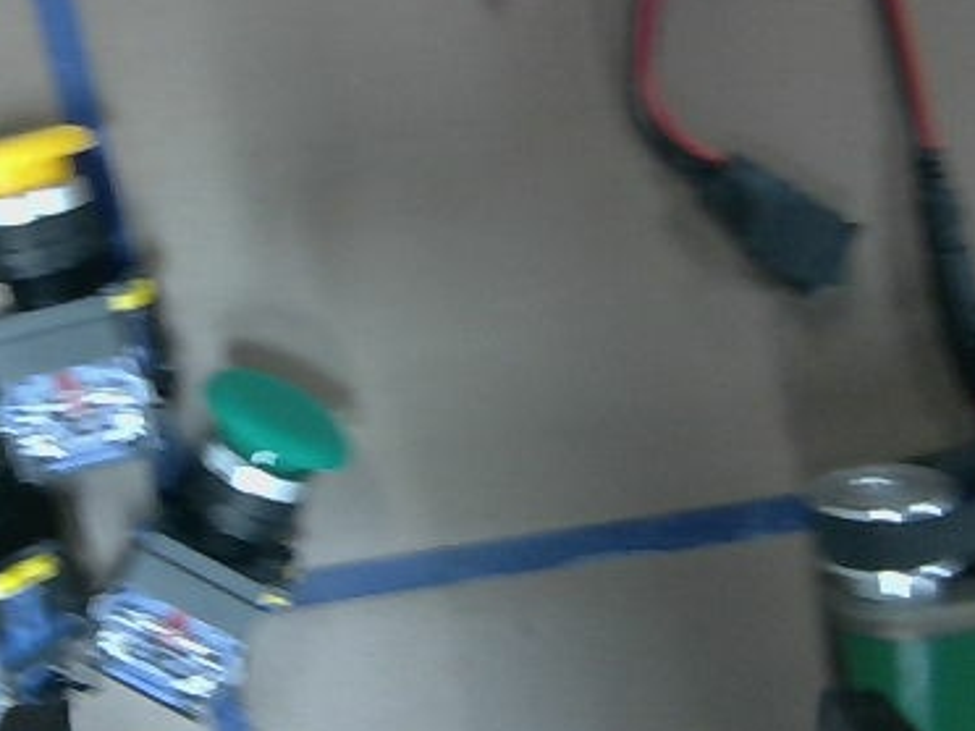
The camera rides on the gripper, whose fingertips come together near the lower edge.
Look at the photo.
(1) Lateral offset, tool tip to the green-capped button at 284,433? Reply in plain English.
Solution: Just about 0.026 meters left.
(2) how far till the fingertips are even with the green-capped button at 284,433
Reply in plain English.
Solution: 0.120 meters from the fingertips.
(3) Looking at the wrist camera feed, what's the up/down separation between the green-capped button at 284,433 and the gripper's pointing line? Reply in plain English.
Solution: Around 0.010 meters up, I think.
